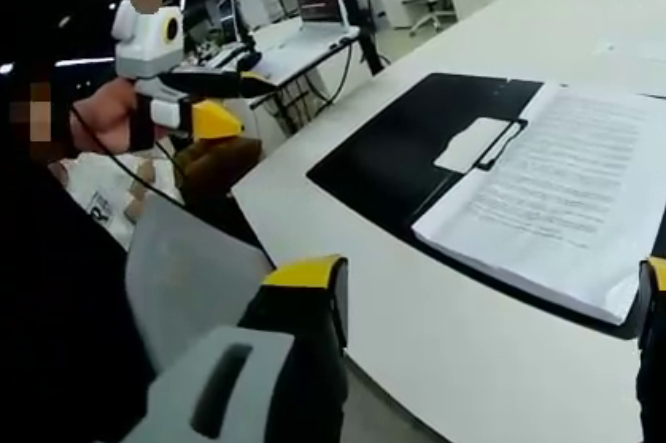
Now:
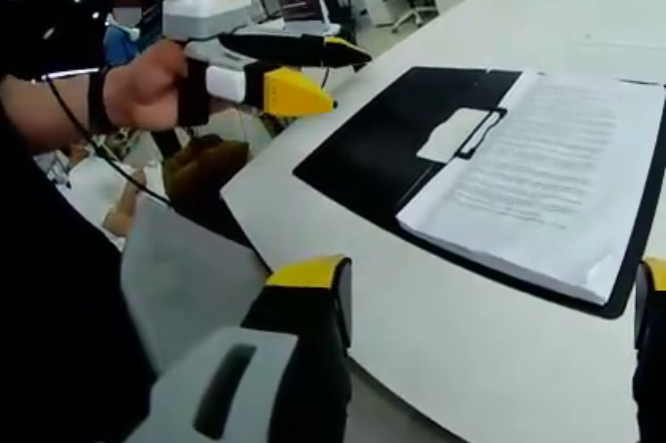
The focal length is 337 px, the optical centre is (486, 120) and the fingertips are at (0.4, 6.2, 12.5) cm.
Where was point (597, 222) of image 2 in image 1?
[618, 241]
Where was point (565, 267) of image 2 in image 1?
[583, 286]
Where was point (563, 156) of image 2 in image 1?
[584, 171]
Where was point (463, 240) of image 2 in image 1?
[480, 254]
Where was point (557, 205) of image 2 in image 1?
[577, 222]
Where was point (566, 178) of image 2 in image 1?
[587, 194]
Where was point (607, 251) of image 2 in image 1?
[627, 272]
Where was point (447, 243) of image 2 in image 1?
[463, 256]
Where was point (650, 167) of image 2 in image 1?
out of view
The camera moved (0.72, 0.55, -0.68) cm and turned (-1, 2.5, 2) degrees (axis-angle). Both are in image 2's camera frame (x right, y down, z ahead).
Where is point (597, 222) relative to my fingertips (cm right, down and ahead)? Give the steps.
Same point in image 1: (618, 241)
Lens distortion: too large to triangulate
Depth: about 26.4 cm
Right of the camera: about 9.4 cm
Down from the camera: about 8.7 cm
From the fingertips = (right, down, depth) - fingertips = (9.4, 8.7, 26.4) - (0.4, 6.2, 12.5) = (9.0, 2.5, 13.9) cm
Would the fingertips close on that exact spot? no
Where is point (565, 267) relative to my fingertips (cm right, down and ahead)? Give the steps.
Same point in image 1: (583, 286)
Lens distortion: too large to triangulate
Depth: about 23.7 cm
Right of the camera: about 6.1 cm
Down from the camera: about 11.4 cm
From the fingertips = (right, down, depth) - fingertips = (6.1, 11.4, 23.7) - (0.4, 6.2, 12.5) = (5.7, 5.2, 11.2) cm
Would the fingertips close on that exact spot? no
